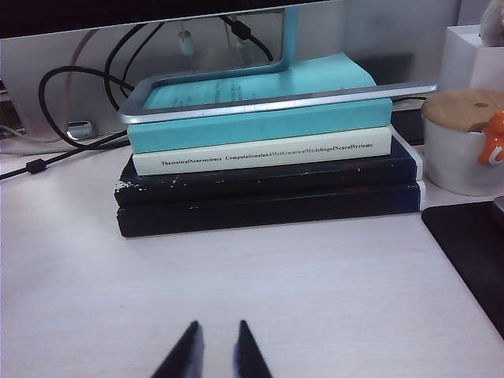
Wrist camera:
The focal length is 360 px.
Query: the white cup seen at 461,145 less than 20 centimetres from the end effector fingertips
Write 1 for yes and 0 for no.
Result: 0
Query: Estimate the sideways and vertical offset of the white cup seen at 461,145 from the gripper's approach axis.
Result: 19.6 centimetres to the right; 6.1 centimetres down
